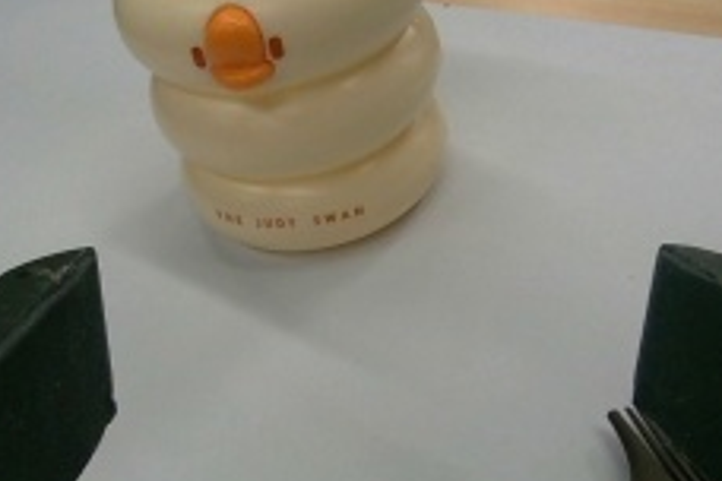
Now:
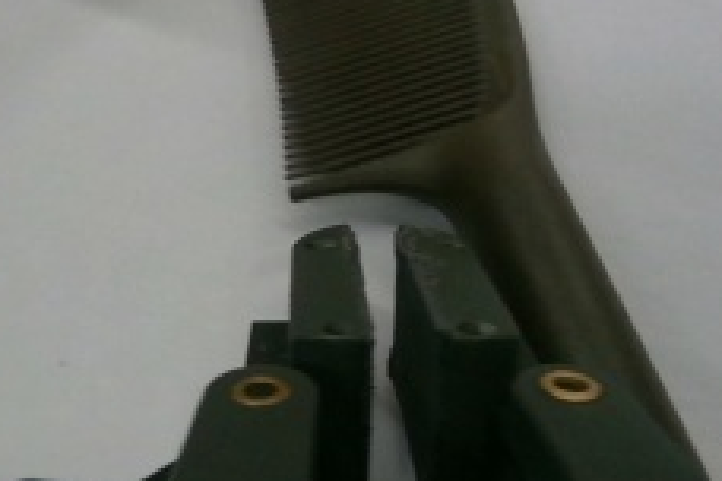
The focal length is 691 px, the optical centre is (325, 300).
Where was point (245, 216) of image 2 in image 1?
out of view
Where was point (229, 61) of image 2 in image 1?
[382, 387]
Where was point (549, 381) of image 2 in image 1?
on the gripper
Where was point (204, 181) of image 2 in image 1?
out of view
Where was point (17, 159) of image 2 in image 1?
[214, 455]
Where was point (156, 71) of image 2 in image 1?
[324, 388]
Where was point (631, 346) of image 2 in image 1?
on the gripper
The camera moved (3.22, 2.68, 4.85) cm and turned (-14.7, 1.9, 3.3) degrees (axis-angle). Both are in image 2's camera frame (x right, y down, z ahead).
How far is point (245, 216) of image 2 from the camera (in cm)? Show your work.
Same point in image 1: out of view, so can't triangulate
Depth ≈ 13.4 cm
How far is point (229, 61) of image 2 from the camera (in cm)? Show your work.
Same point in image 1: (382, 387)
Lens distortion: small
Corrected for the turn = (382, 387) rotated by (14.7, -1.9, -3.3) degrees = (359, 206)
Parallax in y = 206 − 61 = 145 px
Pixels from centre = 206 − 300 = -94 px
Depth = (focal length × move down − pixels from centre × move ahead) ÷ parallax = (691 × 2.68 − (-94) × 4.85) ÷ 145 = (1851.88 − (-455.9)) ÷ 145 = 2307.78 ÷ 145 = 15.9 cm
